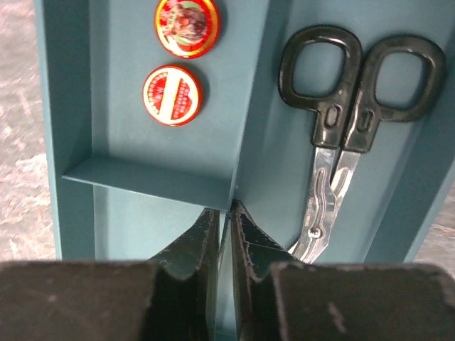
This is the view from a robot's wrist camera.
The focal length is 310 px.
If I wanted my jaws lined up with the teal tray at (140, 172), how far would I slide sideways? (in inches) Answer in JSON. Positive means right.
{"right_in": -1.6}
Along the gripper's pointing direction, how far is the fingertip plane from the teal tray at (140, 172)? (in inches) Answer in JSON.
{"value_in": 0.4}
